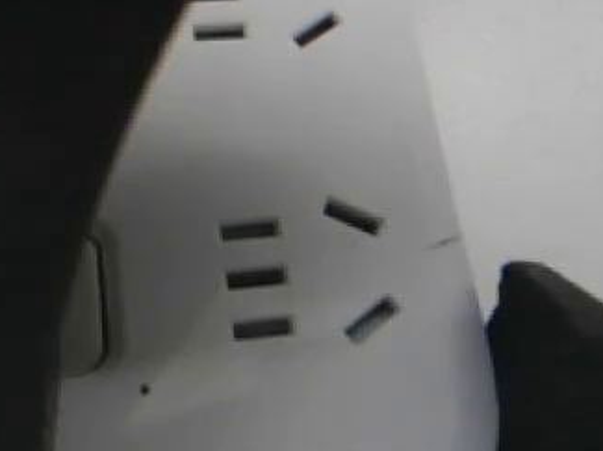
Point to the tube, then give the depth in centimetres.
I can't tell, because I don't see any tube.
